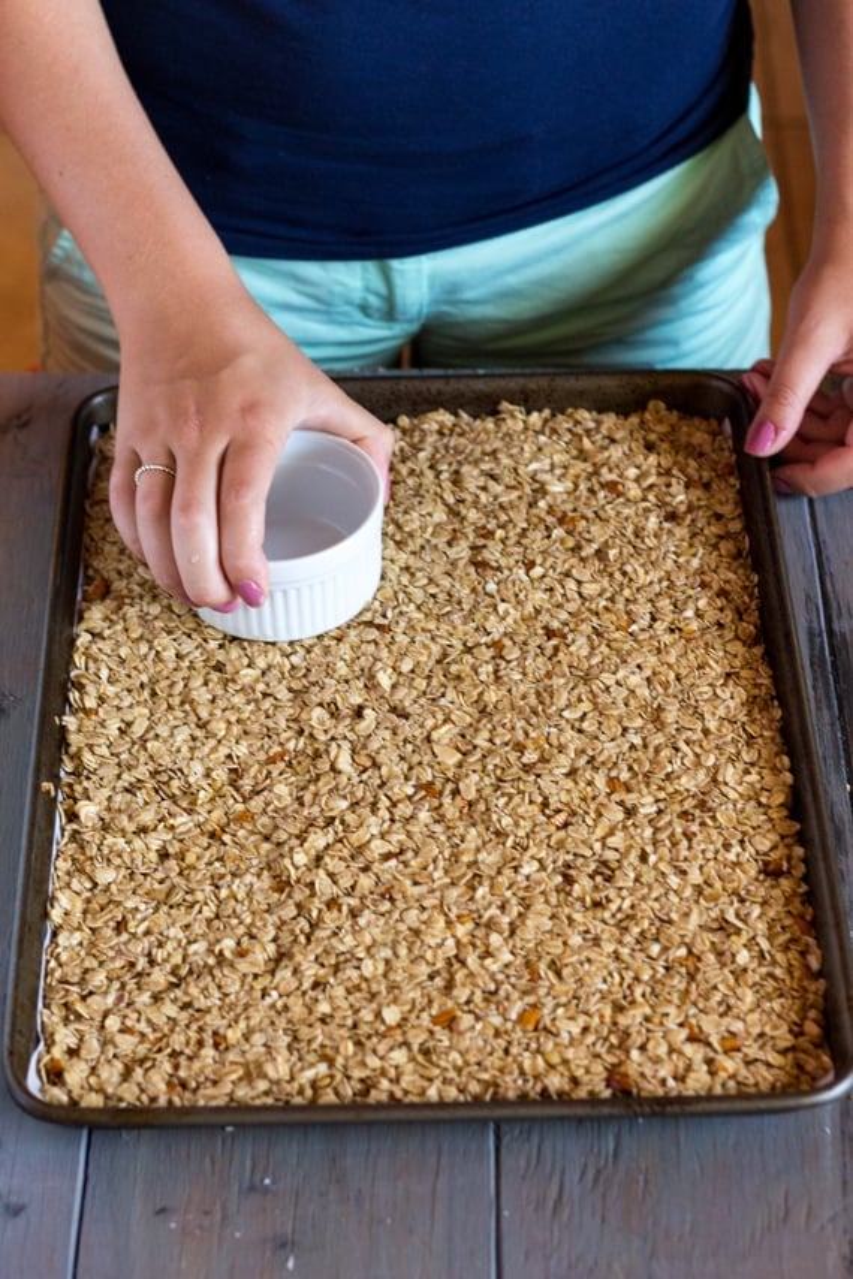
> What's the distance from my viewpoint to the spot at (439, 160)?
967 millimeters
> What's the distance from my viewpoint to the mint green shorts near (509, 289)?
1023 millimeters
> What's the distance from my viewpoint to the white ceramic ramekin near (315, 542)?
914 millimeters
